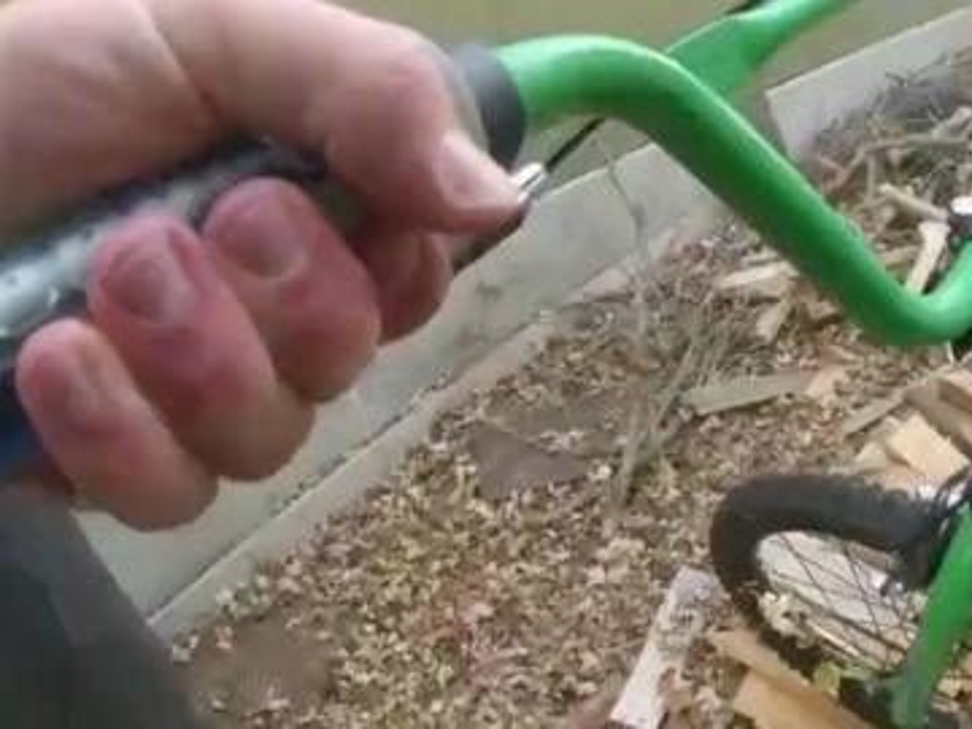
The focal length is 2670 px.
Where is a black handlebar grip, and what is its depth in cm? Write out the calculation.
Pixel: (492, 101)
Edge pixels: (471, 44), (514, 160)
Span in the image = √((514 − 471)² + (160 − 44)²) = 124 px
Actual span ≈ 3.3 cm
Distance = focal length × actual span / span in the image = 2670 × 3.3 / 124 = 71.1 cm
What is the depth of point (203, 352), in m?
0.65
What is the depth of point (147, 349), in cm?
64.5
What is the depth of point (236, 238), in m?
0.65
